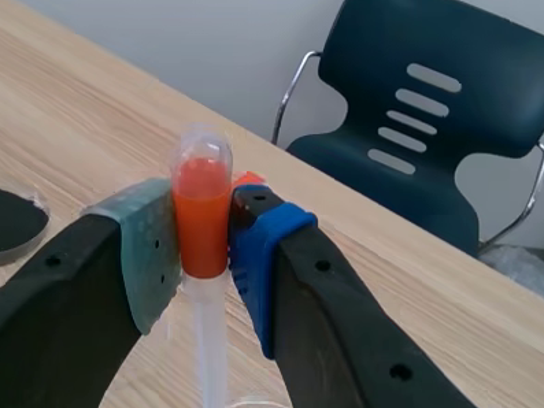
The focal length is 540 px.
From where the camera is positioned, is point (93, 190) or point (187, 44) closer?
point (93, 190)

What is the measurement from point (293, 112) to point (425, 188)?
349 mm

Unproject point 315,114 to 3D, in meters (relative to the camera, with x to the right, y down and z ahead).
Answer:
(0.103, -0.212, 1.267)

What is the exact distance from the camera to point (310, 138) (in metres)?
1.17

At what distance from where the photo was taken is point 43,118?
1.624ft

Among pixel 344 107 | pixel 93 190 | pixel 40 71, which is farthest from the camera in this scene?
pixel 344 107

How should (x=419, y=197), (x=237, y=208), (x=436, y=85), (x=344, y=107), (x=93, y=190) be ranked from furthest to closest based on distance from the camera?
(x=344, y=107) → (x=419, y=197) → (x=436, y=85) → (x=93, y=190) → (x=237, y=208)

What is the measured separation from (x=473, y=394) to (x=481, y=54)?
76.7 cm

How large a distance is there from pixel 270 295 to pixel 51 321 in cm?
3.8

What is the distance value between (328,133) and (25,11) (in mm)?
718

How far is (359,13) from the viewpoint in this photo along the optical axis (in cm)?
101.1

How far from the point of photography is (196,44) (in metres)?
1.16

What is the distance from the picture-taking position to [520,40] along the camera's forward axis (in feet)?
3.16

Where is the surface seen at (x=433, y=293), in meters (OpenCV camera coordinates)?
(0.137, 0.076, 0.461)

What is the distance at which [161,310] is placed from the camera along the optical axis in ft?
0.36

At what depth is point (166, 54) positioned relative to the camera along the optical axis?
1.17 meters

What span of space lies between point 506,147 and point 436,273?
0.64m

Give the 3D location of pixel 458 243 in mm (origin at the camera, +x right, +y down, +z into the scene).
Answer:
(372, 78, 1084)

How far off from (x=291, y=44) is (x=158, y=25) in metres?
0.29

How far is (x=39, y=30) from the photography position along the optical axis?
2.045 ft

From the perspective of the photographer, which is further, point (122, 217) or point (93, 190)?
point (93, 190)

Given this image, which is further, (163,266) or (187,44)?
(187,44)

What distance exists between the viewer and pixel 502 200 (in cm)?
156.8
